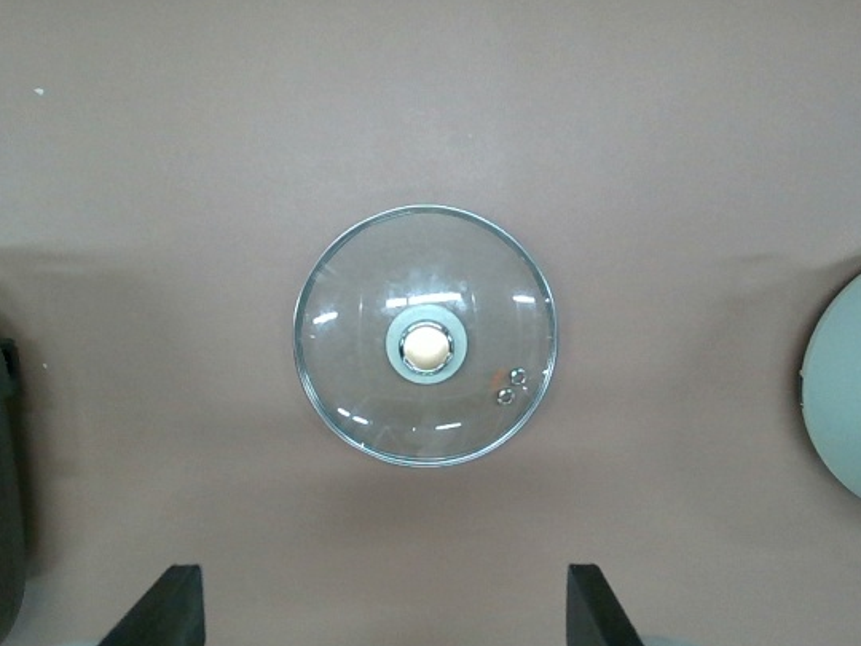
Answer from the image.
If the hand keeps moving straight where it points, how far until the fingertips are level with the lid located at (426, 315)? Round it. 0.38 m.
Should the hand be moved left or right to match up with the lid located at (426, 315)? Right.
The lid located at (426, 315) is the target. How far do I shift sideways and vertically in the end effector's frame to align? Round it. Right: 0.01 m, up: 0.06 m.
